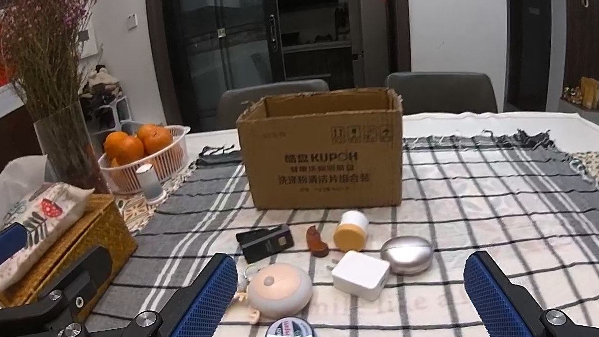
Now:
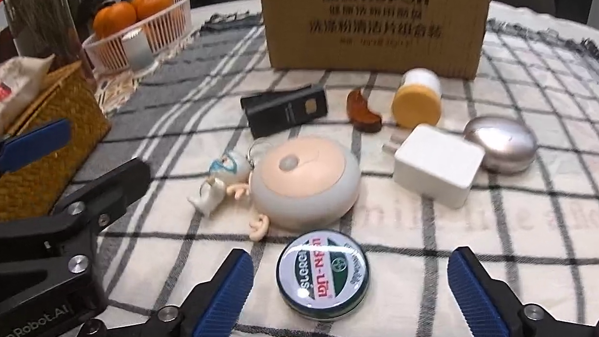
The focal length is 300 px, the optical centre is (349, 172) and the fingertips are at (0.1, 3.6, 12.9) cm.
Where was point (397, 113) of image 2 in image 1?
[337, 243]
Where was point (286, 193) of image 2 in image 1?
[268, 298]
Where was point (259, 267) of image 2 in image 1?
out of view
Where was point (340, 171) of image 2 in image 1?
[298, 284]
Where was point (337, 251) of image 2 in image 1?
[297, 328]
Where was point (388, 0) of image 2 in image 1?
[329, 160]
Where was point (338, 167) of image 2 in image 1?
[296, 282]
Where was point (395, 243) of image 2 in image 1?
[333, 322]
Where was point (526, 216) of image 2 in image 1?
[422, 300]
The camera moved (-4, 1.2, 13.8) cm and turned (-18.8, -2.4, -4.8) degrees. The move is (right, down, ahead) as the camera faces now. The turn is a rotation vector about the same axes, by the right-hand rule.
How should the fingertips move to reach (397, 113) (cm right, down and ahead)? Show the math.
Match in image 1: (337, 243)
Lens distortion: small
With the camera's turn undone = (337, 243) rotated by (18.8, 2.4, 4.8) degrees = (348, 143)
Parallax in x = 348 - 397 = -49 px
Pixels from centre = 348 - 349 = -1 px
Depth = (focal length * move right - pixels from centre * move ahead) / parallax = (300 * (-4) - (-1) * 13.8) / (-49) = (-1200 - (-13.8)) / (-49) = -1186.2 / (-49) = 24.2 cm
Right of the camera = (x - centre x) * depth / focal length = (397 - 349) * 24.2 / 300 = 3.9 cm
Down from the camera = (y - centre y) * depth / focal length = (113 - 172) * 24.2 / 300 = -4.8 cm
From the fingertips = (right, down, depth) - fingertips = (3.9, -4.8, 24.2) - (0.1, 3.6, 12.9) = (3.8, -8.4, 11.3) cm
Between the fingers? no
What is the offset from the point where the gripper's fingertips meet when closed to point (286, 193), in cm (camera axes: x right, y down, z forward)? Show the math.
Match in image 1: (268, 298)
Lens distortion: too large to triangulate
Estimated depth ~ 16.7 cm
Right of the camera = (x - centre x) * depth / focal length = (286 - 349) * 16.7 / 300 = -3.5 cm
Down from the camera = (y - centre y) * depth / focal length = (193 - 172) * 16.7 / 300 = 1.2 cm
From the fingertips = (right, down, depth) - fingertips = (-3.5, 1.2, 16.7) - (0.1, 3.6, 12.9) = (-3.6, -2.4, 3.8) cm
Between the fingers? no
